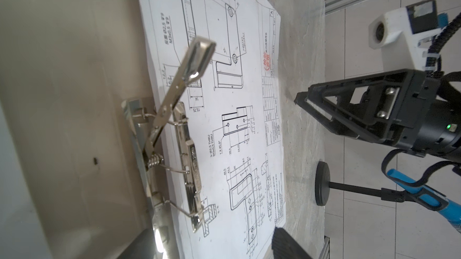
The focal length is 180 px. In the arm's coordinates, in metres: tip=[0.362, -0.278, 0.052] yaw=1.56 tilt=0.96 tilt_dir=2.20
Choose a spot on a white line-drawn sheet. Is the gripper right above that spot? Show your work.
White line-drawn sheet: pixel (204, 2)
Where the gripper would land: (169, 218)
Gap right in the image ~ 0.026 m
Gap up in the image ~ 0.152 m
Image right, in the arm's axes = (cos(yaw), sin(yaw)) = (cos(1.56), sin(1.56)) = (0.011, 1.000)
Image up, in the arm's axes = (-sin(yaw), cos(yaw)) = (-1.000, 0.011)
Move = gap right * image right + gap up * image up = 0.026 * (0.011, 1.000) + 0.152 * (-1.000, 0.011) = (-0.152, 0.028) m
Goal = tip + move = (0.362, -0.278) + (-0.152, 0.028) = (0.210, -0.250) m
Distance to move = sqrt((-0.152)**2 + 0.028**2) = 0.155 m
Lined up (within 0.02 m)? 0.155 >= 0.02, so no
